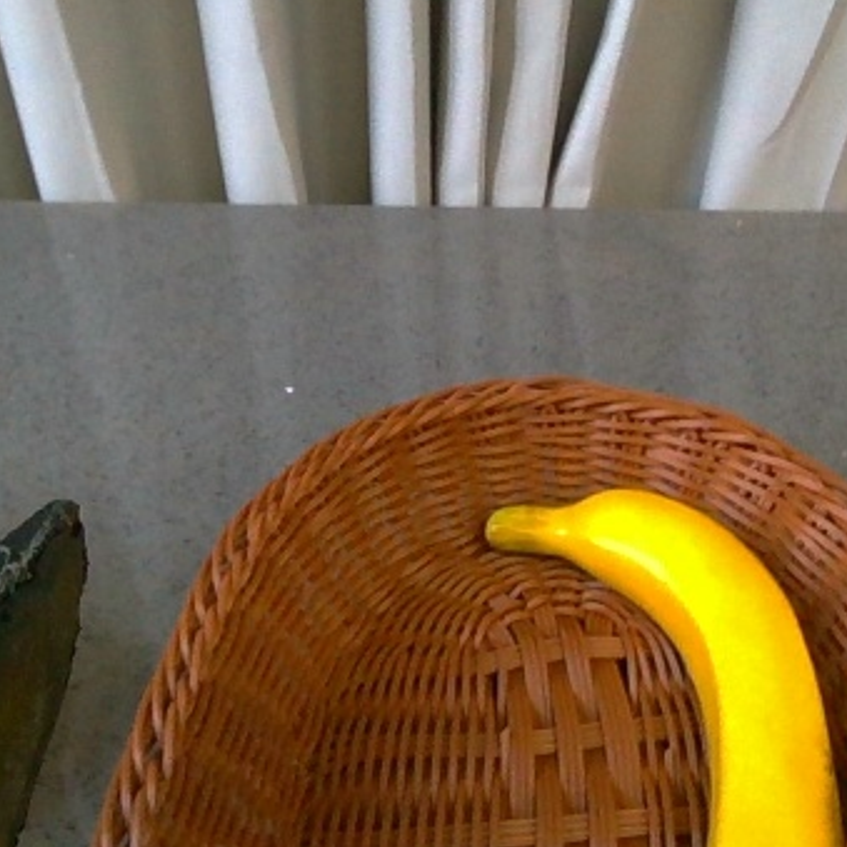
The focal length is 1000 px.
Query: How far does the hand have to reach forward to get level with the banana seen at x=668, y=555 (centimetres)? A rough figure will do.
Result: 17 cm
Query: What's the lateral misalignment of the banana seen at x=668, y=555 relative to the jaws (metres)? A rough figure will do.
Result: right 0.08 m
